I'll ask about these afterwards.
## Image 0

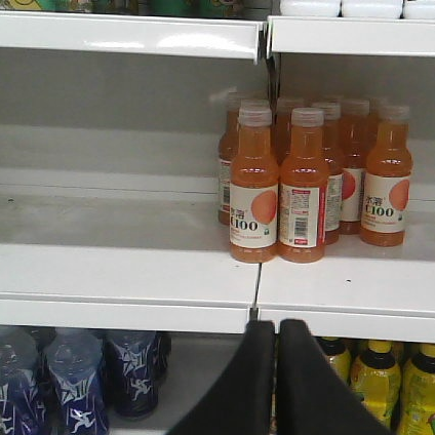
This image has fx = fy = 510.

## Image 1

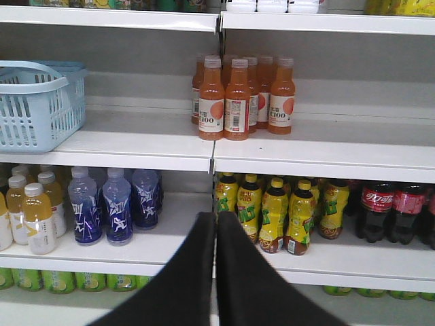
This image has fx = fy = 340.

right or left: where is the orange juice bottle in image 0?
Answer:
right
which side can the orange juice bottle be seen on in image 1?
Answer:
right
